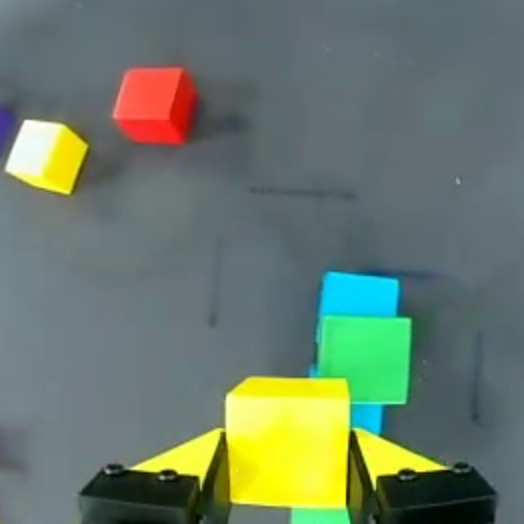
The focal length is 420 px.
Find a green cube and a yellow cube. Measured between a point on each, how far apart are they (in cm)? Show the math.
Green cube: at (363, 347), depth: about 13.7 cm
Yellow cube: at (47, 155), depth: about 17.5 cm
Difference in the image plane: about 16.9 cm
Depth difference = 17.5 - 13.7 = 3.8 cm
Total distance = sqrt(difference in the image plane^2 + depth difference^2) = sqrt(16.9^2 + 3.8^2) = 17.3 cm
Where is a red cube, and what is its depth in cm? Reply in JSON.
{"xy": [155, 107], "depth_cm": 17.8}
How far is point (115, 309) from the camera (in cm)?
19.8
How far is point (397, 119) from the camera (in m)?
0.21
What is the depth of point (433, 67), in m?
0.21
